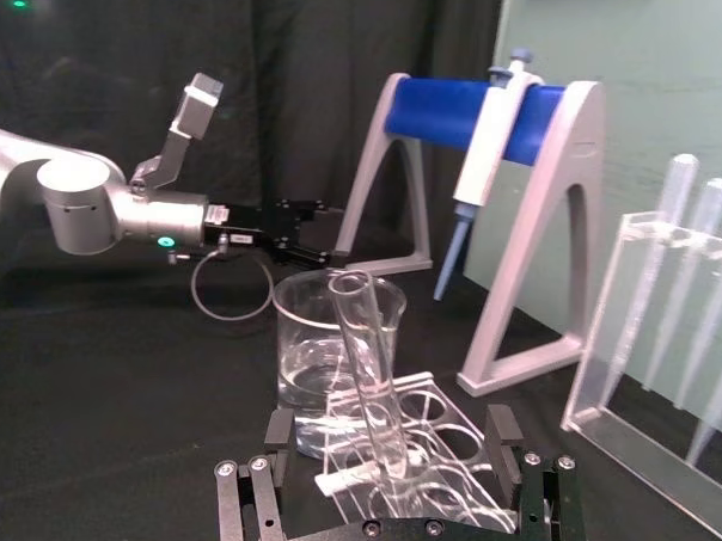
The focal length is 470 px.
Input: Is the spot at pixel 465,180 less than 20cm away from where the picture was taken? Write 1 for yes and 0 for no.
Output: 0
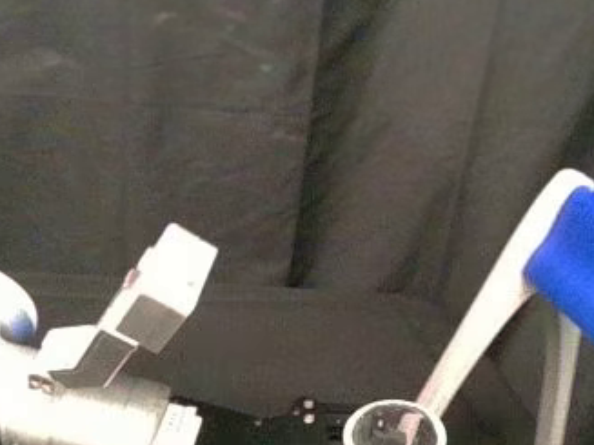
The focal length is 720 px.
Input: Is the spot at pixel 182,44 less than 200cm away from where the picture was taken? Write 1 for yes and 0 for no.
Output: 1
